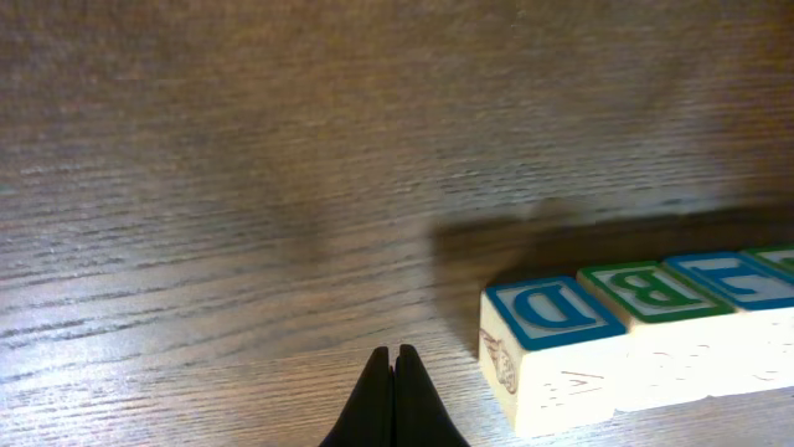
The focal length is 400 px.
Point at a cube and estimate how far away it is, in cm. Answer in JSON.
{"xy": [728, 273], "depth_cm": 12.1}
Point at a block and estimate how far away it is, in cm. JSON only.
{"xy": [676, 320], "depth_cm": 10.1}
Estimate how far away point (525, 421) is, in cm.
10.6
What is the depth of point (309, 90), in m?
0.09
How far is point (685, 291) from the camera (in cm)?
11.3
